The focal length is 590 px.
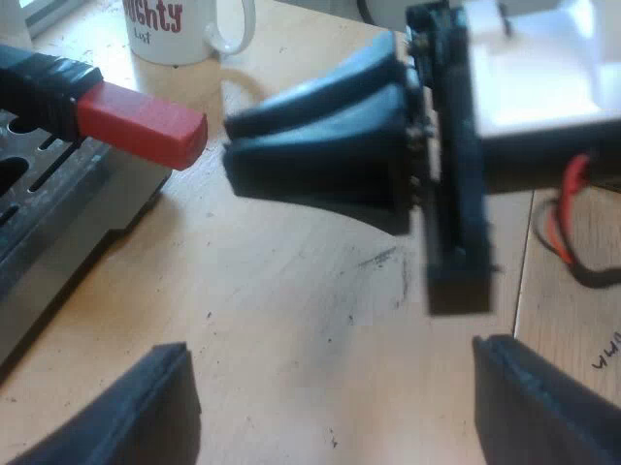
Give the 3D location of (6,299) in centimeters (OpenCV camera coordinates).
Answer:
(-15.2, 2.6, 28.9)

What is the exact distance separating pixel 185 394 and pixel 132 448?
2.5cm

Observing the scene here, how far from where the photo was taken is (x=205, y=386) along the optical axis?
31.9cm

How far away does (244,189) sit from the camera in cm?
23.0

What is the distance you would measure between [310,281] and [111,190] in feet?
0.436

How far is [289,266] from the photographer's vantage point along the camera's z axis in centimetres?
38.2

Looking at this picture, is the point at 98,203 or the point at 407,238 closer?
the point at 98,203

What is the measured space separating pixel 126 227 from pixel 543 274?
0.919ft

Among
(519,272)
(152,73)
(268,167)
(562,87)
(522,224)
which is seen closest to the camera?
(562,87)

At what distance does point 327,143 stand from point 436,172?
1.56 inches

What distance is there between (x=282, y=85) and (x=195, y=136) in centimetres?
30.9

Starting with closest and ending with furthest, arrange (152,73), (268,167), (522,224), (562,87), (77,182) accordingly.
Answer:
(562,87)
(268,167)
(77,182)
(522,224)
(152,73)

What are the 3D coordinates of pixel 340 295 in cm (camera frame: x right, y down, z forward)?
(1.4, 3.1, 36.9)

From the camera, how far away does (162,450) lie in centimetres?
9.9

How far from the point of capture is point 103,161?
35.1 centimetres

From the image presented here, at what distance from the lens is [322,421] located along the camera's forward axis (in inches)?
12.28

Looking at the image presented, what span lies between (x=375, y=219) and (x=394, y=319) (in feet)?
0.486

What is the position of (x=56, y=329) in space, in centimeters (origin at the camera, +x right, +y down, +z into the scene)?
(-14.7, 4.7, 33.4)

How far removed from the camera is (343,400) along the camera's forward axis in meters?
0.321

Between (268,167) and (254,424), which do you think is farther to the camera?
(254,424)

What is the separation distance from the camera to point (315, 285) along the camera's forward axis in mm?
374

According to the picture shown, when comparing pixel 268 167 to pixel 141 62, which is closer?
pixel 268 167

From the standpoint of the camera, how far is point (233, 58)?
21.40 inches
